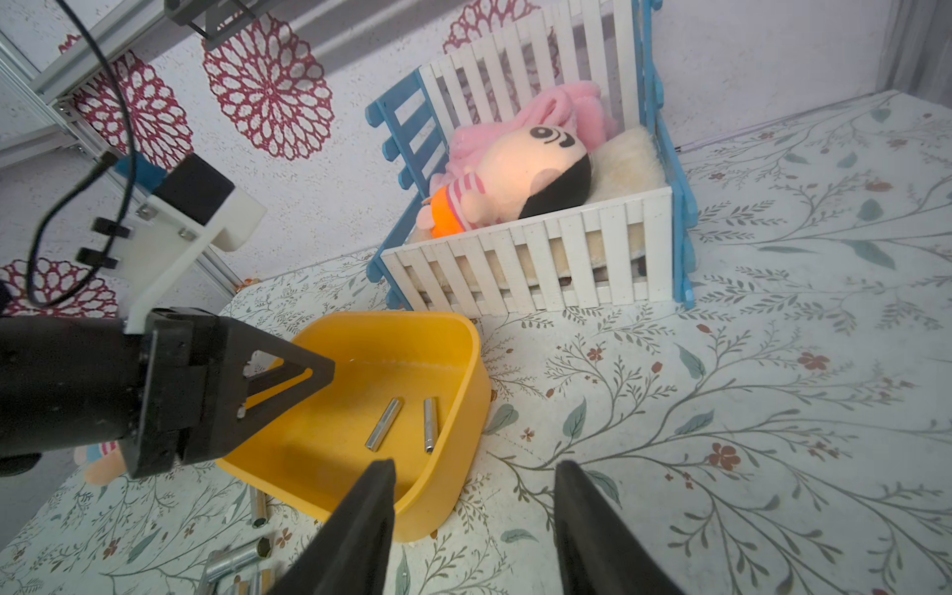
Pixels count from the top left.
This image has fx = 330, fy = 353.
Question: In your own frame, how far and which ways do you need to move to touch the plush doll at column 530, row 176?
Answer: 5.2cm right, 4.0cm up and 25.2cm forward.

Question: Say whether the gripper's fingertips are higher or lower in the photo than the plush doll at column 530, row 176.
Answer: Lower.

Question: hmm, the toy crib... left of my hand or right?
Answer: Left.

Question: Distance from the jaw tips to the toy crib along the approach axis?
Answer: ~26.2cm.

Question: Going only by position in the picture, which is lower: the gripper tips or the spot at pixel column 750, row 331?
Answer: The gripper tips.

